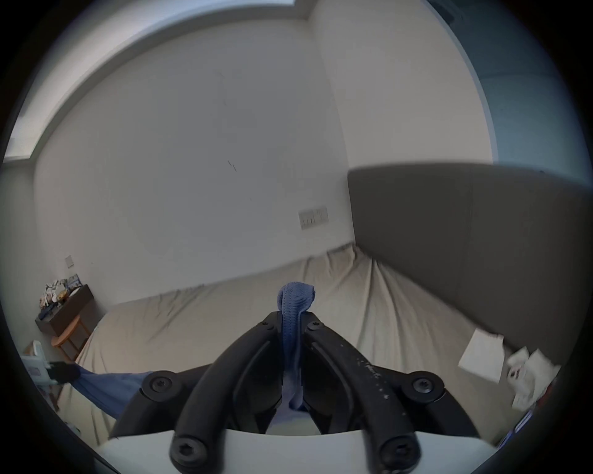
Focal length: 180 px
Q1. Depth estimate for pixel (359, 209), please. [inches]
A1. 36.7 inches

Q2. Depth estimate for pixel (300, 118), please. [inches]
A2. 33.9 inches

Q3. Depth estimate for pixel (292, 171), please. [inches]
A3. 36.9 inches

